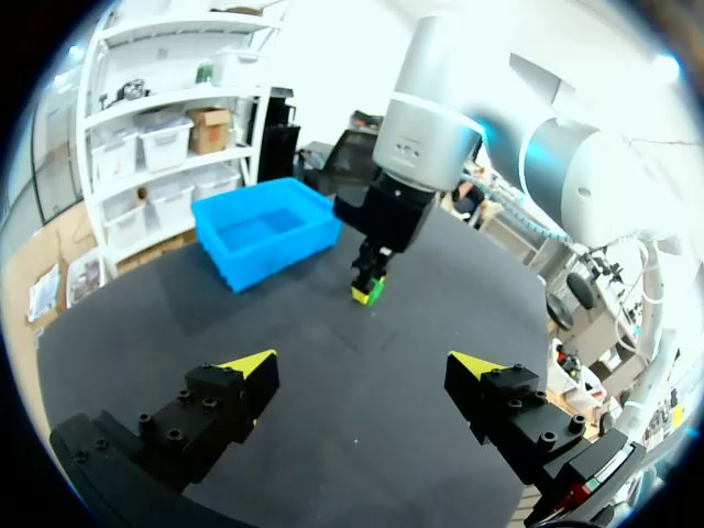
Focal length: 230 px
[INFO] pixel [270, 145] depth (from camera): 142.0 centimeters
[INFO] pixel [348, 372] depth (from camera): 26.2 centimeters
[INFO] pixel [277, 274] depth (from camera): 34.4 centimeters
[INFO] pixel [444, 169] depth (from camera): 19.0 centimeters
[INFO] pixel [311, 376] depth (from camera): 24.3 centimeters
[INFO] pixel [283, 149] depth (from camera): 153.2 centimeters
